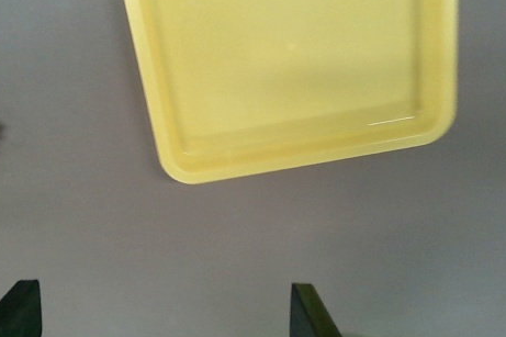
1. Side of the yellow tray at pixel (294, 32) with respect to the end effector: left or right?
Right
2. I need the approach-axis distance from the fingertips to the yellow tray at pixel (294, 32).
12.6 inches
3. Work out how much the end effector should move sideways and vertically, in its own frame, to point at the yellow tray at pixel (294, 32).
4.7 inches right / 5.5 inches up
